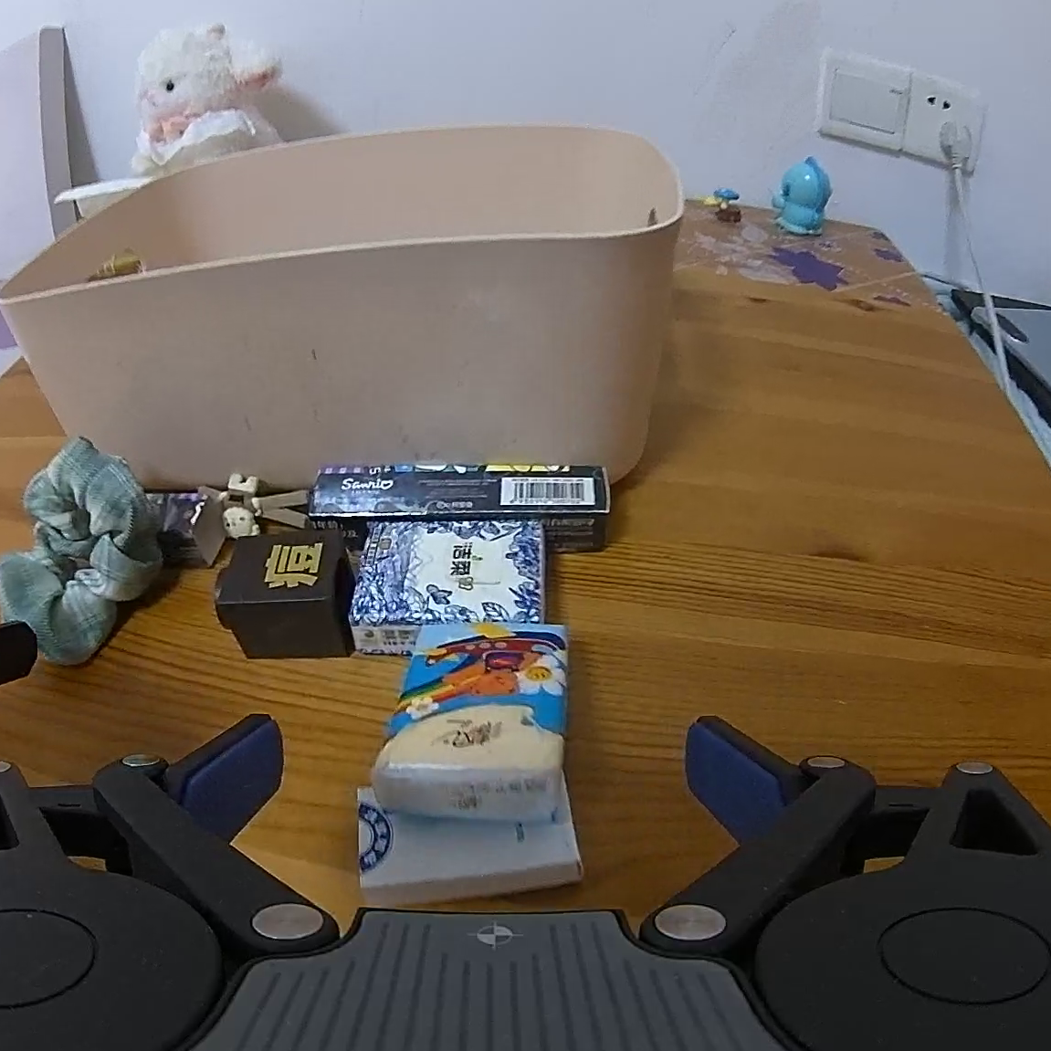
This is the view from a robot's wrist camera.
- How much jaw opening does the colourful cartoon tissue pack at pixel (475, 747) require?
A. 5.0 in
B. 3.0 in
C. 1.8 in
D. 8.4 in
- C.
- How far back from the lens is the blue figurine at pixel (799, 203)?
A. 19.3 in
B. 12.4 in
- A.
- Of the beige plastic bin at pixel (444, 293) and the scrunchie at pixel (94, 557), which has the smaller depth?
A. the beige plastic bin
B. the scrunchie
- A.
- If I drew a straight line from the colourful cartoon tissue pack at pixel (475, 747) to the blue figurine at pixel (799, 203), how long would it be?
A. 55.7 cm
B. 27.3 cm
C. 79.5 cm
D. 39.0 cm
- A.
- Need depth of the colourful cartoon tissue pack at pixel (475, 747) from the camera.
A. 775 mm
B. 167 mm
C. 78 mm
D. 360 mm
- B.
